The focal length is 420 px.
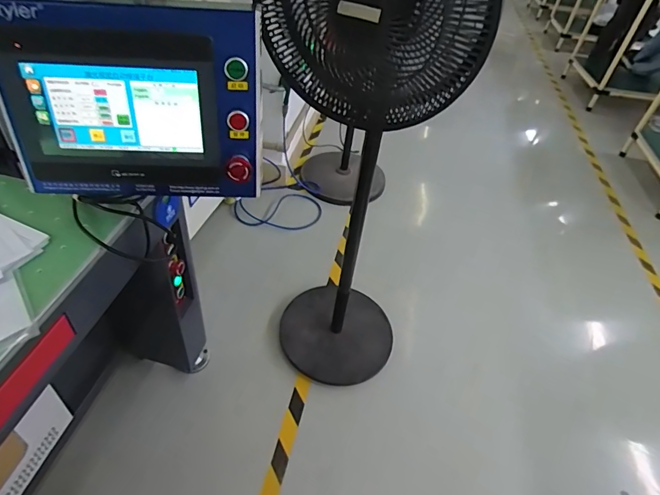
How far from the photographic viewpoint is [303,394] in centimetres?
127.3

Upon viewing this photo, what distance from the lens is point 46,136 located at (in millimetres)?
562

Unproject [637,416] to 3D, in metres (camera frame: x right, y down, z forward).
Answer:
(0.943, 0.516, 1.380)

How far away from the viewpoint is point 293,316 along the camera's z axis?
142.0 centimetres

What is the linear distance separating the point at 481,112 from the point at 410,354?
3.696 feet

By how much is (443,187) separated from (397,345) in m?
0.865

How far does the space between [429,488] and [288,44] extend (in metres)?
1.095

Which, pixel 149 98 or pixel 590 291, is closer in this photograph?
pixel 149 98

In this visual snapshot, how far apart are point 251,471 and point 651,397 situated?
124.2 centimetres

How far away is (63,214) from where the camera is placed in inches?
26.17

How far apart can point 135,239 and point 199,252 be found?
80.2 cm

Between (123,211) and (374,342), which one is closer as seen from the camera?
(123,211)

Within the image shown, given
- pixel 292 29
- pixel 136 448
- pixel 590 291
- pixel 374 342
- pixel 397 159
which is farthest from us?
pixel 397 159

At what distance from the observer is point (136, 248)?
2.327 ft

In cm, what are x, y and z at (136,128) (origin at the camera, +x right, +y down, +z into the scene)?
(-27.1, -16.7, 56.2)

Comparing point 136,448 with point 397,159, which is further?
point 397,159

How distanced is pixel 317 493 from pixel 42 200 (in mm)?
928

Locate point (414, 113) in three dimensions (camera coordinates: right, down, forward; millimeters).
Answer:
(137, -221, 684)

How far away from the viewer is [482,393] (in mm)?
1253

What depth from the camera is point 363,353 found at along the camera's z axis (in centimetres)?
134.7

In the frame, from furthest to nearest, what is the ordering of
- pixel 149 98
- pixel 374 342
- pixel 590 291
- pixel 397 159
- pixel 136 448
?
1. pixel 397 159
2. pixel 590 291
3. pixel 374 342
4. pixel 136 448
5. pixel 149 98

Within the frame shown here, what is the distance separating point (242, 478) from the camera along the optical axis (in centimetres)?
111.6

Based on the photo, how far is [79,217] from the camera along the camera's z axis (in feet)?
2.145
